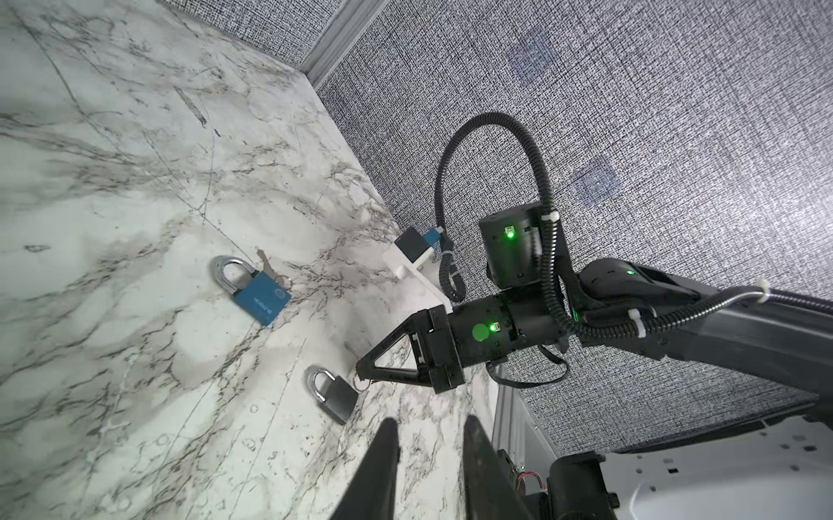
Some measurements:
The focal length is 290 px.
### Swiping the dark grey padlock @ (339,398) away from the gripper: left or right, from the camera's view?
Left.

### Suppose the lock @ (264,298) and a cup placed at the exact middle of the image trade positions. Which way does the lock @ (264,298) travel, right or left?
Right.

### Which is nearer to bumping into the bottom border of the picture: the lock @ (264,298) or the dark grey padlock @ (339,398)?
The dark grey padlock.

